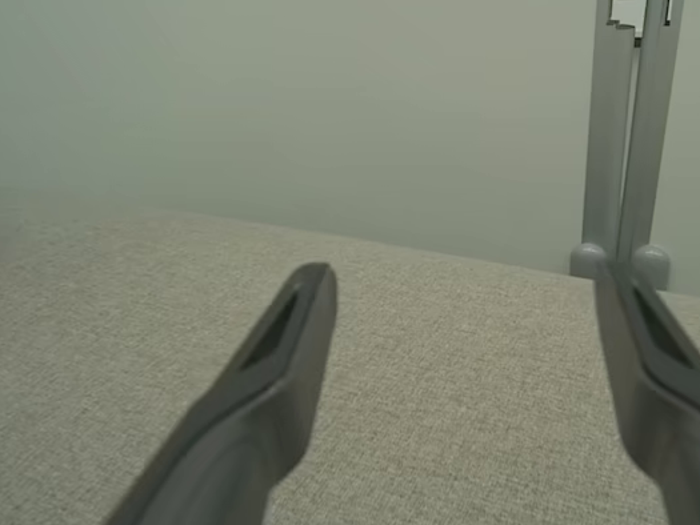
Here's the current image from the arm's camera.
sensor-to-spot at pixel [86, 153] distance	88.8 cm
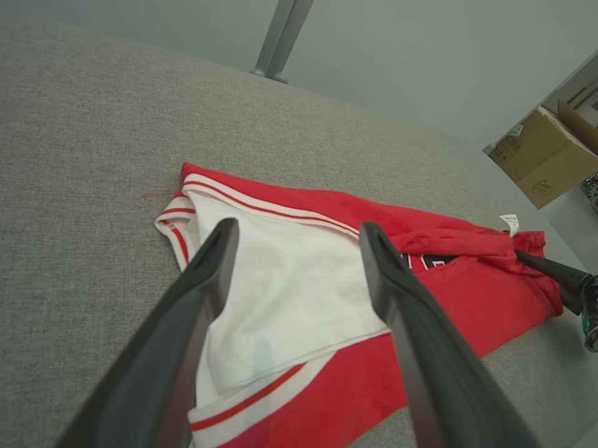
sensor-to-white panel at [290, 292] distance	18.6 cm
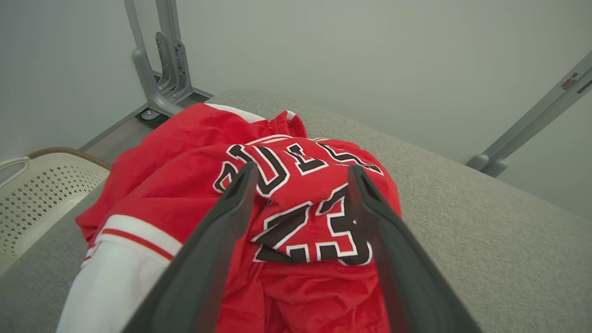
sensor-to-spot at pixel [316, 175] distance	15.1 cm
